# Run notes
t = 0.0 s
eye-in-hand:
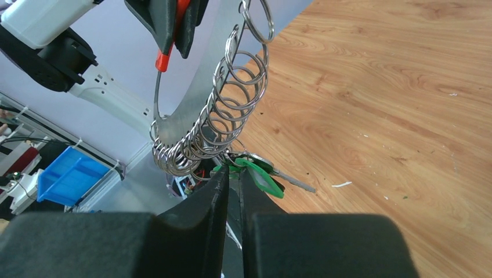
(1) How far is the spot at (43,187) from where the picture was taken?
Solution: 88.7 cm
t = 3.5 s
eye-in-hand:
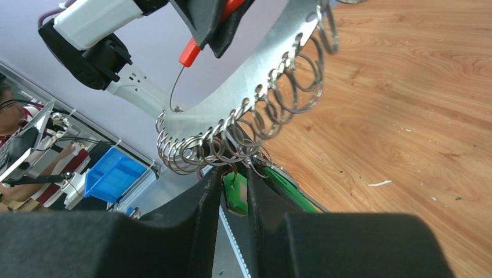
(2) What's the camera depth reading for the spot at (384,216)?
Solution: 3.4 cm
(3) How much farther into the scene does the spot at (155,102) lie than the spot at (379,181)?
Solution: 10.0 cm
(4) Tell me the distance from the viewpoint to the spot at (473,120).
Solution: 35.8 cm
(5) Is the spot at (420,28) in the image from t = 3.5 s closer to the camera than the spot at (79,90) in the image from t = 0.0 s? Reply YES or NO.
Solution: NO
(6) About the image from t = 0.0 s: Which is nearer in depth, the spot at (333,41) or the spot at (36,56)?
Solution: the spot at (36,56)
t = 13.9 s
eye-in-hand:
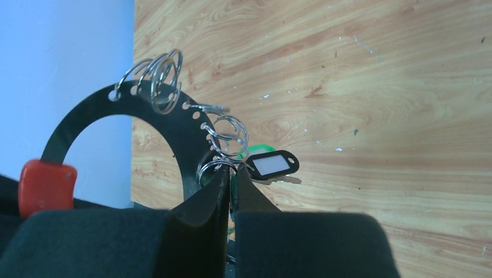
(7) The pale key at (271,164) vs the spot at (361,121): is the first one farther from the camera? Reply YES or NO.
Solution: NO
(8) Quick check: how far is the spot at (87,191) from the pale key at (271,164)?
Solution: 70.7 cm
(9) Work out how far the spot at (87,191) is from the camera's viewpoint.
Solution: 68.4 cm
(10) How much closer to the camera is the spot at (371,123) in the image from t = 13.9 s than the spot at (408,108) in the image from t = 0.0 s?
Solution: 20.9 cm
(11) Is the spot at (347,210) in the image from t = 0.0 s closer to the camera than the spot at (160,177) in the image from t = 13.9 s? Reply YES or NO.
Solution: YES
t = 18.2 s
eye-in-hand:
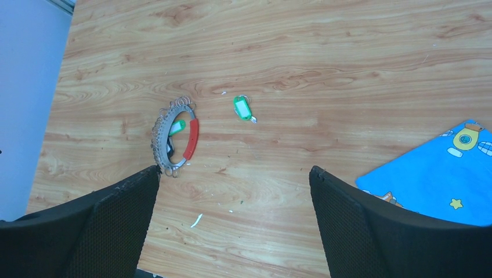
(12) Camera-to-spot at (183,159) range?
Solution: 48.5 cm
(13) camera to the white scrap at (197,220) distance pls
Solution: 44.7 cm
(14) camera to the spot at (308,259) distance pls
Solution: 35.9 cm
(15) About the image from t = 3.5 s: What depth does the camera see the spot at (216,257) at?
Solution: 49.8 cm
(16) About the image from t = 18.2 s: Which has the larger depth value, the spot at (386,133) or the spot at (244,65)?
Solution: the spot at (244,65)
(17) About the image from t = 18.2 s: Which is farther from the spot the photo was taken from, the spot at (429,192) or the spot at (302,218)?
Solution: the spot at (302,218)
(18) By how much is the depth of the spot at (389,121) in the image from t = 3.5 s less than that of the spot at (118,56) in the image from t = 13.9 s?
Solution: 30.8 cm
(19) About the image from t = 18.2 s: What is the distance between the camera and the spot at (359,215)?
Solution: 8.4 cm
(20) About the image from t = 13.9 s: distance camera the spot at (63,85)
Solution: 65.7 cm
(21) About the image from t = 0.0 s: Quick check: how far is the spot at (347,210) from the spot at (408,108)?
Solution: 21.9 cm
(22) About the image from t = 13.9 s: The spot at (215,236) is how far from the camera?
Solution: 6.6 cm
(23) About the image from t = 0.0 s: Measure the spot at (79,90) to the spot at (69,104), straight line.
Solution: 35.2 cm
